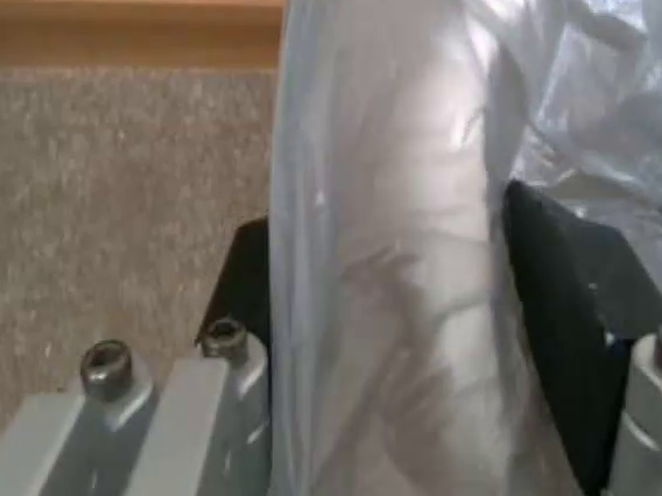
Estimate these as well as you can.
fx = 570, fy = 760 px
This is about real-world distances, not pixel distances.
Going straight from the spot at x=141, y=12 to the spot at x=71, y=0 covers 0.039 m.
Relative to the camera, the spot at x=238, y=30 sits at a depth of 0.375 m.
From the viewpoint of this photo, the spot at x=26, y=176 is 0.379 m away.
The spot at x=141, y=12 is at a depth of 0.353 m.
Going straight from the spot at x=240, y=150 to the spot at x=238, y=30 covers 0.060 m.
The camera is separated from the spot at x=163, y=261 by 0.369 m.
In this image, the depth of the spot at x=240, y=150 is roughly 0.394 m.
